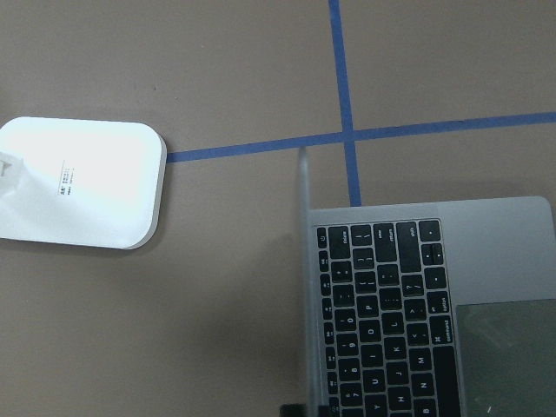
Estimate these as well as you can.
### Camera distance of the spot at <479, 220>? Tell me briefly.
0.345 meters, roughly.

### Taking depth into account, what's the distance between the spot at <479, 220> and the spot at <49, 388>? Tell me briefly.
It comes to 0.410 meters.

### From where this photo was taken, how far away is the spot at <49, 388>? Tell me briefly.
The depth is 0.363 meters.

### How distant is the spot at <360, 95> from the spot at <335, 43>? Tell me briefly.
Somewhere around 0.060 meters.

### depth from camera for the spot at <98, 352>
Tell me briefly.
About 0.364 meters from the camera.

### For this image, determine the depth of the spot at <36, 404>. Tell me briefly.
The camera is 0.362 meters from the spot at <36, 404>.

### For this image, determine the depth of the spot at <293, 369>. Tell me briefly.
Around 0.345 meters.

